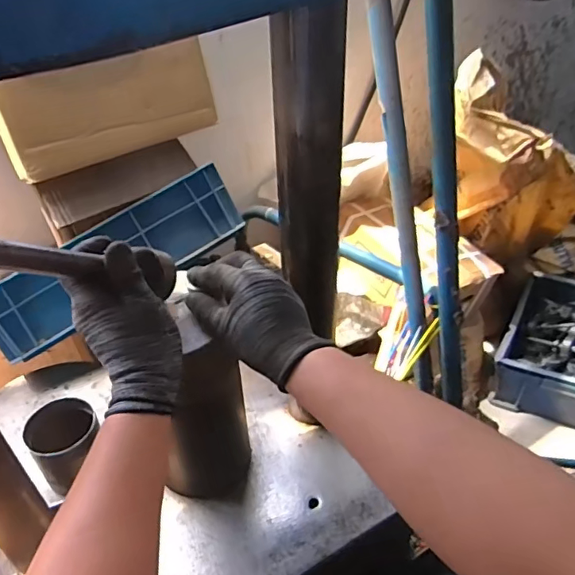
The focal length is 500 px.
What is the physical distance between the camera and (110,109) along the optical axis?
733 millimetres

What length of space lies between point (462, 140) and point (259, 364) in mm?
850

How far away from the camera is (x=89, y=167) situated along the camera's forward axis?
2.521ft

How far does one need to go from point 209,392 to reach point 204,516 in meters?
0.17

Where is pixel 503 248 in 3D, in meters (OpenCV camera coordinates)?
(0.504, -0.085, 1.276)

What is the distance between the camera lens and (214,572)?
534 millimetres

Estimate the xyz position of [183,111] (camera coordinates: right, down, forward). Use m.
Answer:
(-0.164, -0.265, 0.773)

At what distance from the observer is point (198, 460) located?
0.56 metres

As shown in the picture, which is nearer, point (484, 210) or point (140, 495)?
point (140, 495)

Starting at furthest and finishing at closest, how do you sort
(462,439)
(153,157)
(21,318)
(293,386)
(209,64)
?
(209,64), (153,157), (21,318), (293,386), (462,439)

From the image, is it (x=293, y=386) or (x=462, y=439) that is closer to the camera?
(x=462, y=439)

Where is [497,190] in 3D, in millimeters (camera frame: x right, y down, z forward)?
(427, -197, 1125)

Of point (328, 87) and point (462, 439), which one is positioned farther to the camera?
point (328, 87)

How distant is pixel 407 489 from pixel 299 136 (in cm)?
30.7

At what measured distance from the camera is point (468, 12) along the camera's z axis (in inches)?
53.50

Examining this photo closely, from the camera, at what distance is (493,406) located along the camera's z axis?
4.056 ft

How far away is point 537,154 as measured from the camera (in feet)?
3.39

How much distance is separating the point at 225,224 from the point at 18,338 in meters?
0.36

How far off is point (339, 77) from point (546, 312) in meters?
1.04

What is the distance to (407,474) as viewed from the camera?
1.182ft

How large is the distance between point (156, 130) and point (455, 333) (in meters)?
0.52

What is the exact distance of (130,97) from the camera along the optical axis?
0.74 metres

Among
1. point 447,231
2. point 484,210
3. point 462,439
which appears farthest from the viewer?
point 484,210
